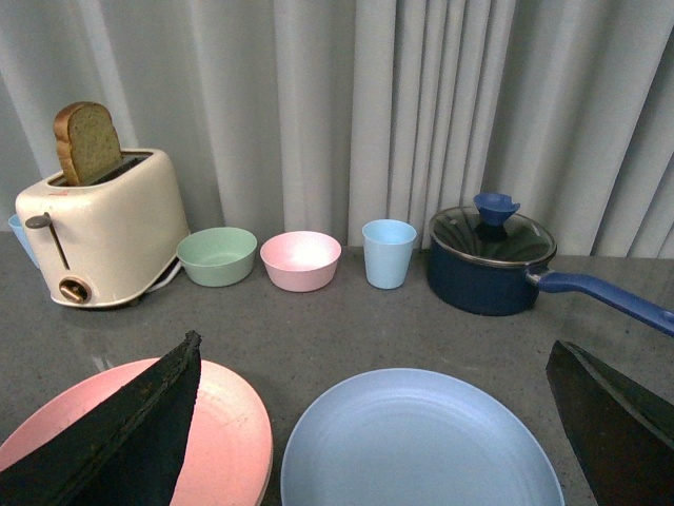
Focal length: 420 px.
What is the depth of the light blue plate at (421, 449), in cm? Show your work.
True size ~ 21.3 cm
Edges: (290, 436), (533, 436)
Size in the image = 533 - 290 = 243 px
Depth = focal length * true size / size in the image = 420 * 21.3 / 243 = 36.8 cm
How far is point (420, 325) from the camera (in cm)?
54.6
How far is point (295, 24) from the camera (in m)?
0.532
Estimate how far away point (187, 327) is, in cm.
53.8
